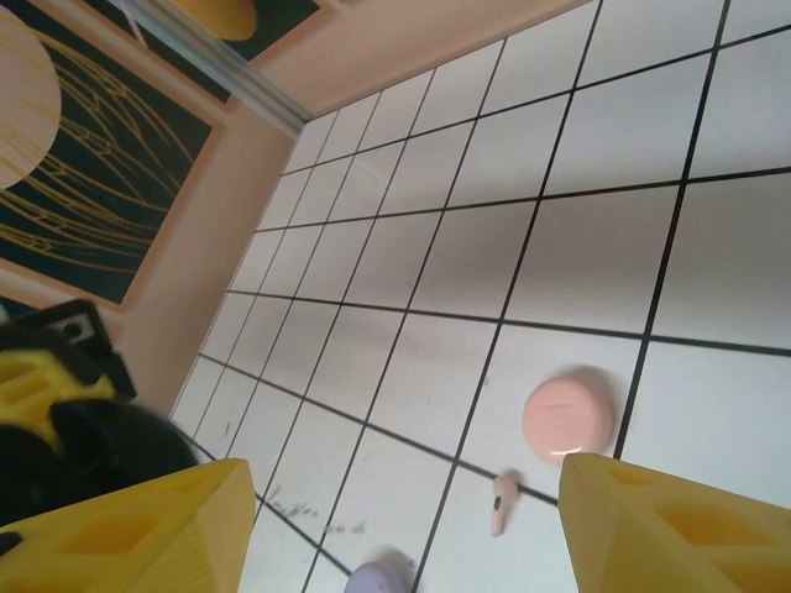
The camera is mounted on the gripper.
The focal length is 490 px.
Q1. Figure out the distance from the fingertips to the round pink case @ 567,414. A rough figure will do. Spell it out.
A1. nineteen centimetres

